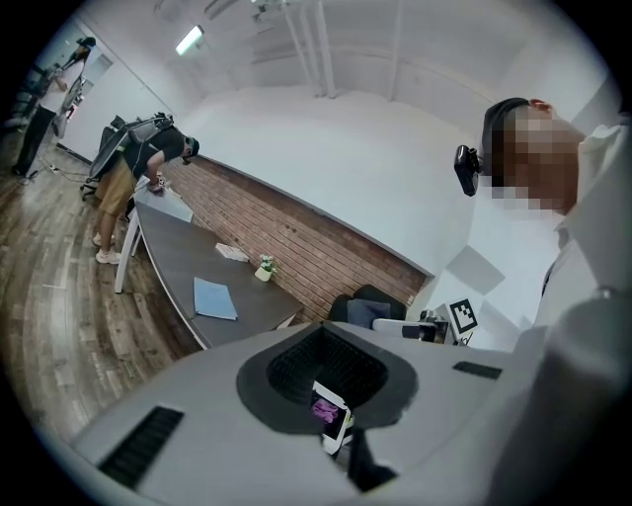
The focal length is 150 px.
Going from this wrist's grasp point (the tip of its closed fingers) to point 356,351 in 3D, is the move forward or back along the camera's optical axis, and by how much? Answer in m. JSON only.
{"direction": "back", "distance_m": 0.039}

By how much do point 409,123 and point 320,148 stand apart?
3.129ft

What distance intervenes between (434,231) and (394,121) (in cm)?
116.3

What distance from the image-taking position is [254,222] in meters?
1.30

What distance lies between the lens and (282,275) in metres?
1.16

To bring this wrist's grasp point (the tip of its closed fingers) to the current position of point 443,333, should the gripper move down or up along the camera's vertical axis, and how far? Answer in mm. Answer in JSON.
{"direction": "down", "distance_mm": 78}

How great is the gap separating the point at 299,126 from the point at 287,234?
1.14 metres

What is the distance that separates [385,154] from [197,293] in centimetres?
147.9

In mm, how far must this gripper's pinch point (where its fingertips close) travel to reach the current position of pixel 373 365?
53

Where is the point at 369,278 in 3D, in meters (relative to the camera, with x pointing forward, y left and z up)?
(1.043, -0.372, -0.207)

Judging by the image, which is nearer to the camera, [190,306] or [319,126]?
[190,306]

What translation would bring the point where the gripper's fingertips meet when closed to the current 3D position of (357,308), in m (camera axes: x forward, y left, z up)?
(0.126, -0.058, -0.045)

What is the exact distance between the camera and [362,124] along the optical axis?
1.14 metres

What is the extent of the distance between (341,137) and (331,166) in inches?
13.87

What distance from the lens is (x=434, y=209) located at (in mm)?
891

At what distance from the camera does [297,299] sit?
109.9 centimetres

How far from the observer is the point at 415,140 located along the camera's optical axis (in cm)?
101.4

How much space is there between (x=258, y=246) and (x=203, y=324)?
941 millimetres

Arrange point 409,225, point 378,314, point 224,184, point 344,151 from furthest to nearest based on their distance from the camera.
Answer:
1. point 224,184
2. point 344,151
3. point 409,225
4. point 378,314

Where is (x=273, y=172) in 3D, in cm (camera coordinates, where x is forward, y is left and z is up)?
(119.9, 40.2, 68.3)

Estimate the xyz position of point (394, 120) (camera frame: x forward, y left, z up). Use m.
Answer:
(1.097, -0.747, 1.281)

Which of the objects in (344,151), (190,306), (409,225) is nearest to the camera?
(190,306)

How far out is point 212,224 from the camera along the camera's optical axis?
1395 mm

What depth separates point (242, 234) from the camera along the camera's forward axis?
1.30 meters

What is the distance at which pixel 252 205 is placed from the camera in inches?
52.81

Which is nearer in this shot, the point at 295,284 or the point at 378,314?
the point at 378,314

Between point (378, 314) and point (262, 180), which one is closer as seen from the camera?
point (378, 314)
